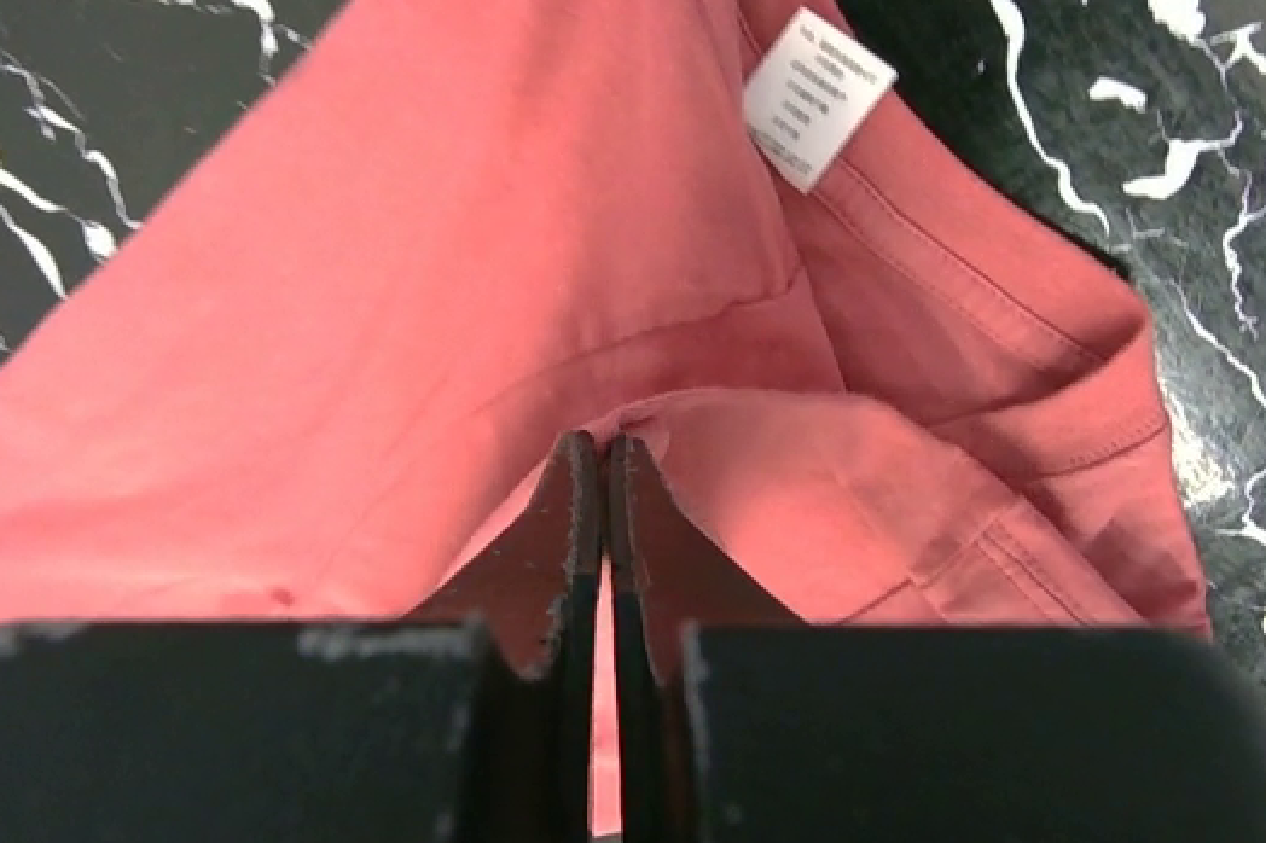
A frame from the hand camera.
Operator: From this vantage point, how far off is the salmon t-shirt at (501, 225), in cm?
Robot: Roughly 25.1 cm from the viewpoint.
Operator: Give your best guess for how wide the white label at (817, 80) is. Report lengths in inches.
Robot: The white label at (817, 80): about 1.0 in.
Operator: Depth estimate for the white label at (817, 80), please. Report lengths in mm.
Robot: Close to 210 mm.
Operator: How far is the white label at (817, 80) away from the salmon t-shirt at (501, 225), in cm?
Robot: I'd say 9.0 cm.
